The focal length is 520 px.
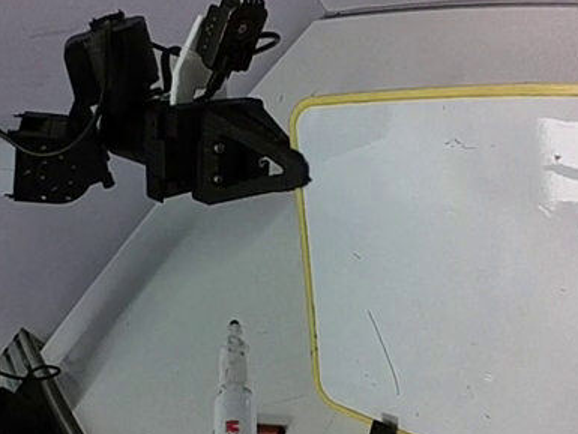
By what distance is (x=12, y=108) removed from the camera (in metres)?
0.619

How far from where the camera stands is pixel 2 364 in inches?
25.80

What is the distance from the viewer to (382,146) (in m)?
0.260

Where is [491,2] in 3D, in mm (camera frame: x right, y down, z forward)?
(285, -299, 644)

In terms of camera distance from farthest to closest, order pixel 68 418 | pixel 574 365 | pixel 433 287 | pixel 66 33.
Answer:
pixel 66 33, pixel 68 418, pixel 433 287, pixel 574 365

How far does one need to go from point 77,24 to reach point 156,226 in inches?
12.23

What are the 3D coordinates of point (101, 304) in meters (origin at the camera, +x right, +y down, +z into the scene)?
(-0.254, 0.117, 0.661)

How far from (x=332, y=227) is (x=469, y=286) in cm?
8.9

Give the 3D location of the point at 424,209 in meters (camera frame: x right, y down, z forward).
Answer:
(0.067, -0.004, 0.253)

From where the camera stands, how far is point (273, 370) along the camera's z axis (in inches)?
17.03

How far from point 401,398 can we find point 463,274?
9.7 centimetres

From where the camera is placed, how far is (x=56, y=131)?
37.8 centimetres

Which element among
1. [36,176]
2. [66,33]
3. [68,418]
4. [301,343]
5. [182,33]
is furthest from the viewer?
[182,33]

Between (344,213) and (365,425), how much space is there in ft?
0.545

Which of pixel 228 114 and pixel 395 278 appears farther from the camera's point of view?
pixel 228 114

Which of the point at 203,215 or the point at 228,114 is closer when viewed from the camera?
the point at 228,114

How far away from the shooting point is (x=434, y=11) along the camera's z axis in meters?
0.675

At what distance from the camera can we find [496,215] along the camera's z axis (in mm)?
227

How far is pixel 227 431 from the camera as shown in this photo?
0.106 m

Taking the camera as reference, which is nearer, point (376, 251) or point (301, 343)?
point (376, 251)

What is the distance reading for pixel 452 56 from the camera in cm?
58.2

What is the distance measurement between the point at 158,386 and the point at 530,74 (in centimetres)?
50.4

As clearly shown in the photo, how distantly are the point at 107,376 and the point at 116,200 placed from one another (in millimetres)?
281
